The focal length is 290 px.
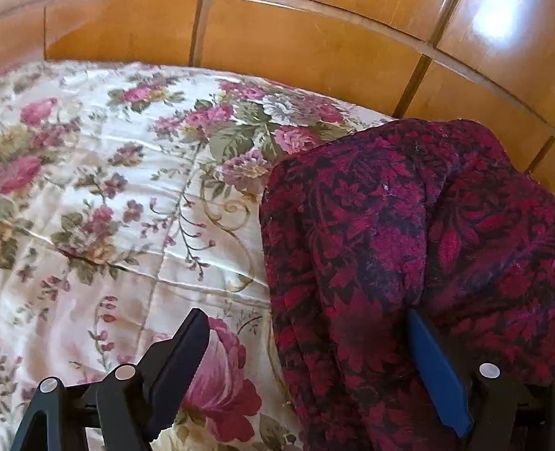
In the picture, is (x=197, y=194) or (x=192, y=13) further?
(x=192, y=13)

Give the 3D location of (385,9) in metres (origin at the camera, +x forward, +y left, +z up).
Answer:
(0.386, -0.175, 0.381)

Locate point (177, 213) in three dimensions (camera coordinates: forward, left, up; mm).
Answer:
(226, 80, 10)

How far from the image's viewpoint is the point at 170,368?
0.076m

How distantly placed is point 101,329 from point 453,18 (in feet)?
2.114

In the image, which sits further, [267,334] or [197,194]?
[197,194]

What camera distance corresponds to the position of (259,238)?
228mm

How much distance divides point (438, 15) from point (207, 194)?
1.656ft

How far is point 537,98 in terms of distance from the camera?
1.378ft

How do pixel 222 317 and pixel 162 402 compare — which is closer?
pixel 162 402

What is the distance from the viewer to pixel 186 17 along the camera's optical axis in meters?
0.430

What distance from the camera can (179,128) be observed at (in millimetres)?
306

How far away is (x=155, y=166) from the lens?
0.843 ft

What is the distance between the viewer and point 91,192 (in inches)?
8.58

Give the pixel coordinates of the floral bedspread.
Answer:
(68, 215)

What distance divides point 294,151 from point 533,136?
0.633 meters

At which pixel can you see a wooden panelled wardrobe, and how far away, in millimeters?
(306, 15), 418 millimeters

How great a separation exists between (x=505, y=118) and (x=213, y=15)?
2.101 ft

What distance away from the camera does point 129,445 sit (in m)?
0.044
